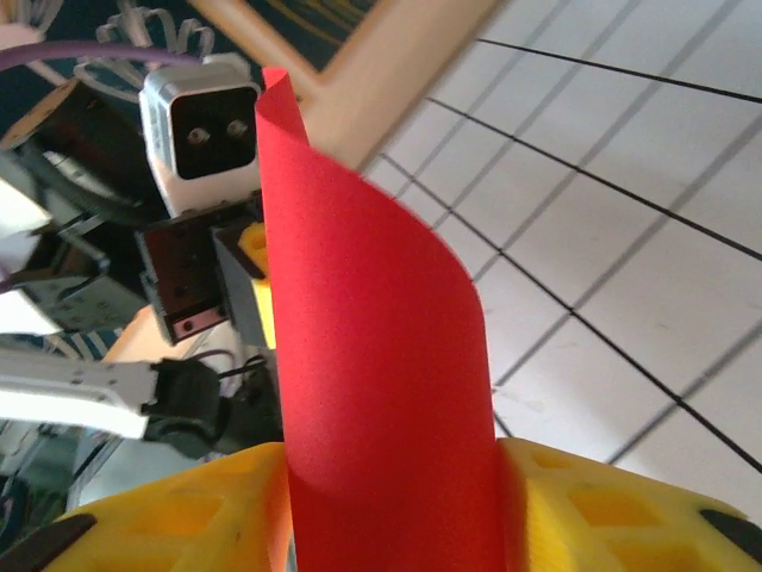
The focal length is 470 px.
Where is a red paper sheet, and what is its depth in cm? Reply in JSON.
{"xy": [393, 452], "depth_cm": 7.4}
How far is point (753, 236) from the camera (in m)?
0.302
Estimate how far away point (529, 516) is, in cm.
7.1
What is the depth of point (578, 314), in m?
0.362
